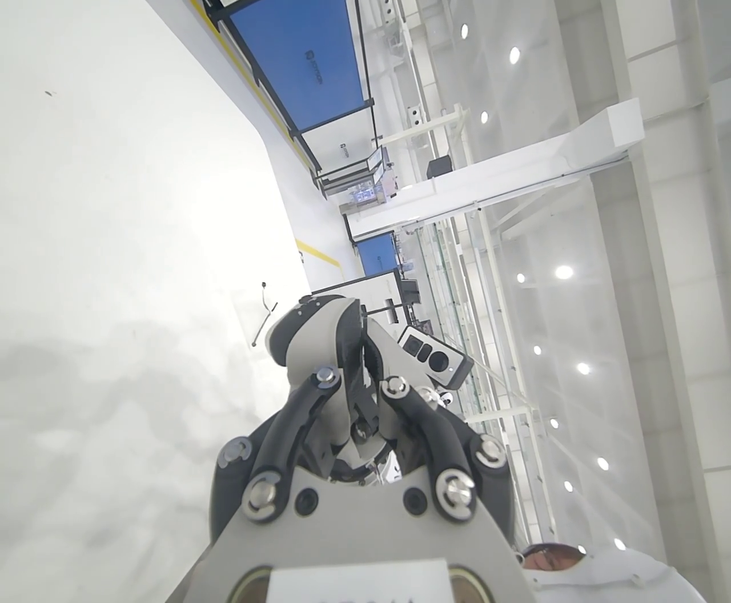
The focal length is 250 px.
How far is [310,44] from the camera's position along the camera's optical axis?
70.65 inches

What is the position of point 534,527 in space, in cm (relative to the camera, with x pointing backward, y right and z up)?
(-423.1, 289.0, -361.8)

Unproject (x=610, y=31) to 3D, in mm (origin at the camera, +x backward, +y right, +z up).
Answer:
(-2406, 2353, 2636)

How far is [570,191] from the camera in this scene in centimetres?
294.5

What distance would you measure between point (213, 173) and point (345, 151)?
109.94 inches

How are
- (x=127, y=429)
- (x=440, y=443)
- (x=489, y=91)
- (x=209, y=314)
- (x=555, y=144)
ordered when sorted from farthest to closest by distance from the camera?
(x=489, y=91) → (x=555, y=144) → (x=209, y=314) → (x=127, y=429) → (x=440, y=443)

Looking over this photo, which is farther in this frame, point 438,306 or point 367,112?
point 438,306

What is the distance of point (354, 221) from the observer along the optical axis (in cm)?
329.9

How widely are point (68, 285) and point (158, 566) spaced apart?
0.194m

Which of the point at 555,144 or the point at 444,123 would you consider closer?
the point at 555,144

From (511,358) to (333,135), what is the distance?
4024 mm

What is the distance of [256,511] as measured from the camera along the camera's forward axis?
0.057 metres

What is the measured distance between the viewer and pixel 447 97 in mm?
4062

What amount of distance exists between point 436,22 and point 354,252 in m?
3.980

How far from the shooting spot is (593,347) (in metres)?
3.056

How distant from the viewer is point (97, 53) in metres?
0.218

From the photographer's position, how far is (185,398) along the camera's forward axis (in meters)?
0.222

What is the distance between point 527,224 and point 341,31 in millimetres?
3086

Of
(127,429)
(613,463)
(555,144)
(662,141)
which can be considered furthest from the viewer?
(613,463)

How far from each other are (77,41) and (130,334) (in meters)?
0.239

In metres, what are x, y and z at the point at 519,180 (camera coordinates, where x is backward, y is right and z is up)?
(-2.793, 1.745, 1.429)

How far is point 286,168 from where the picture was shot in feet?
6.818

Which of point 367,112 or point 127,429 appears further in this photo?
point 367,112
